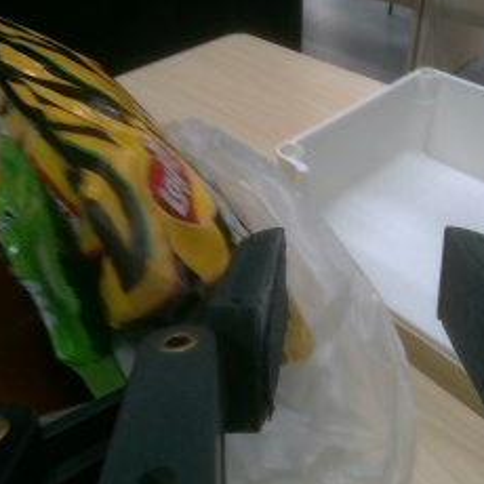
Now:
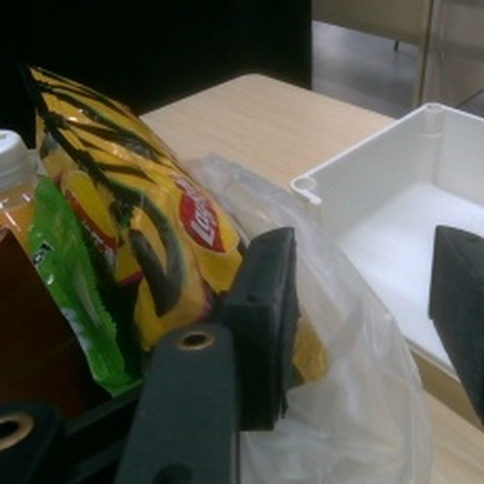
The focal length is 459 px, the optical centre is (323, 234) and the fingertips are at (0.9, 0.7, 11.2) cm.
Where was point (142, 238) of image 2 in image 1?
[98, 209]
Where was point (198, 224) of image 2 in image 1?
[169, 192]
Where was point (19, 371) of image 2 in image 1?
out of view
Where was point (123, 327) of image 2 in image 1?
[88, 302]
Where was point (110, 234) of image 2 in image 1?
[73, 201]
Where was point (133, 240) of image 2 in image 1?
[89, 211]
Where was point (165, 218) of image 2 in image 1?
[129, 185]
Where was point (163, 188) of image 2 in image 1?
[128, 152]
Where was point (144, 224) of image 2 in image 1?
[102, 192]
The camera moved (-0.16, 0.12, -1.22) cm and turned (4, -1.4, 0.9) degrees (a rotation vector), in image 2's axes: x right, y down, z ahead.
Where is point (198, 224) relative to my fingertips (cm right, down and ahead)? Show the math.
Match in image 1: (169, 192)
Lens distortion: small, but the parallax is too slight for a reliable depth
Depth by eye ≈ 14.9 cm
Right of the camera = (x - centre x) · depth / focal length = (198 - 323) · 14.9 / 459 = -4.1 cm
Down from the camera = (y - centre y) · depth / focal length = (224 - 234) · 14.9 / 459 = -0.3 cm
Offset = (right, down, depth) - fingertips = (-4.1, -0.3, 14.9) - (0.9, 0.7, 11.2) = (-5.0, -1.0, 3.7) cm
Would closing now pinch that exact spot? no
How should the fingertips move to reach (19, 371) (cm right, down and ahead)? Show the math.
Match in image 1: out of view, so can't triangulate
Depth by eye ≈ 13.9 cm
Right of the camera = (x - centre x) · depth / focal length = (19 - 323) · 13.9 / 459 = -9.2 cm
Down from the camera = (y - centre y) · depth / focal length = (371 - 234) · 13.9 / 459 = 4.1 cm
Offset = (right, down, depth) - fingertips = (-9.2, 4.1, 13.9) - (0.9, 0.7, 11.2) = (-10.1, 3.4, 2.7) cm
Would closing now pinch that exact spot? no
